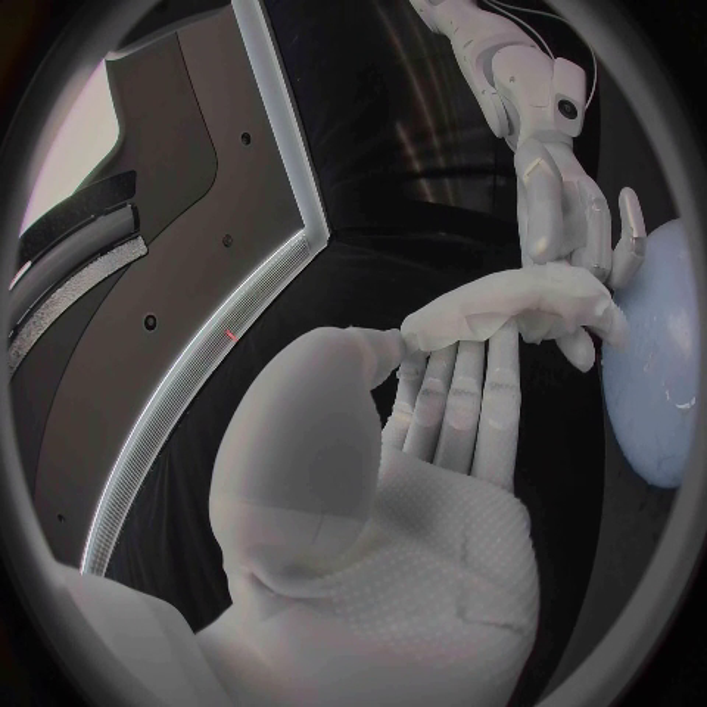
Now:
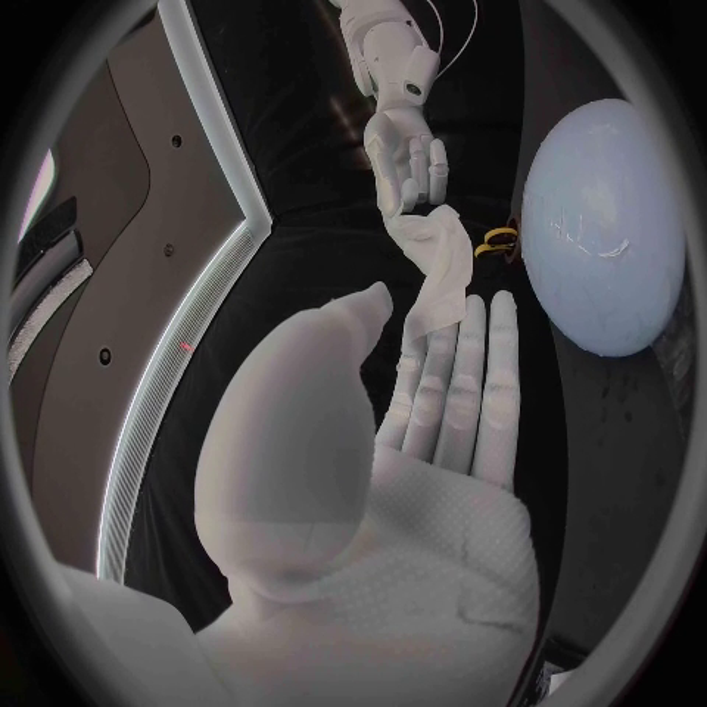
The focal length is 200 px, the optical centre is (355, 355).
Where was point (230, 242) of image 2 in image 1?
[287, 246]
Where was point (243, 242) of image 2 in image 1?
[299, 249]
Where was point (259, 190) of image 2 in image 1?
[321, 202]
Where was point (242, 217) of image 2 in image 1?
[301, 224]
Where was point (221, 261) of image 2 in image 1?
[276, 262]
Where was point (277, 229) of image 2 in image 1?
[333, 243]
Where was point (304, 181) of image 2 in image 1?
[365, 202]
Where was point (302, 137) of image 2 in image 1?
[368, 159]
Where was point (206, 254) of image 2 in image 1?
[263, 252]
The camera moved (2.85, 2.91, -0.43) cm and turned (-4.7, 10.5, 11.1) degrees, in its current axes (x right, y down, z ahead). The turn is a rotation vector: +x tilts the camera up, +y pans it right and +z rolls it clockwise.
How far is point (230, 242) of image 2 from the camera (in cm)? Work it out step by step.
Same point in image 1: (287, 246)
Lens distortion: too large to triangulate
Depth by eye: about 121.1 cm
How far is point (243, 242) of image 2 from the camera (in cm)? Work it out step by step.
Same point in image 1: (299, 249)
Lens distortion: too large to triangulate
Depth by eye: about 130.3 cm
